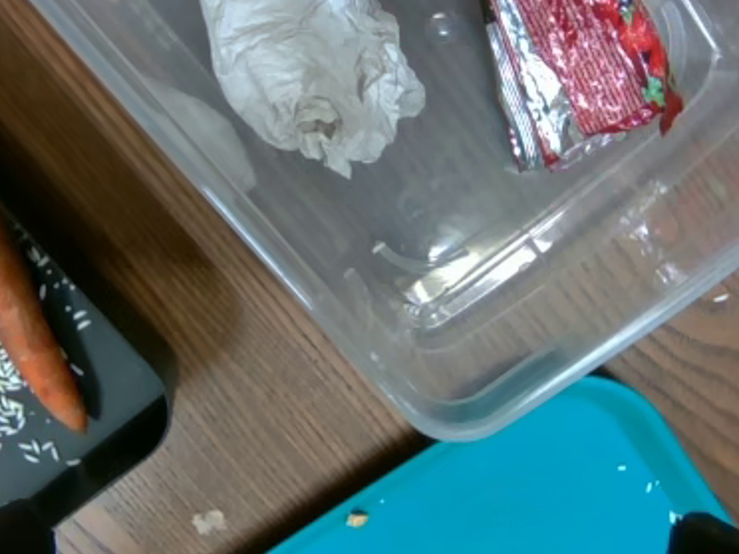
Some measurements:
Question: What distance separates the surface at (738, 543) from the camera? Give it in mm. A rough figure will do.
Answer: 80 mm.

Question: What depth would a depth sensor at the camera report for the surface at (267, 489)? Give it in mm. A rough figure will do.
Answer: 294 mm.

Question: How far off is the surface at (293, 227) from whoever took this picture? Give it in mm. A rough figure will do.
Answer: 264 mm.

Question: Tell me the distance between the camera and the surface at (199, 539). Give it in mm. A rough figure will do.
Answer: 298 mm.

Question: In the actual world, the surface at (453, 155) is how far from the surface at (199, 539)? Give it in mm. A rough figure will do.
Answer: 210 mm.

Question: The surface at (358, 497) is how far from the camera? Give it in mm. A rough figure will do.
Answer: 285 mm.

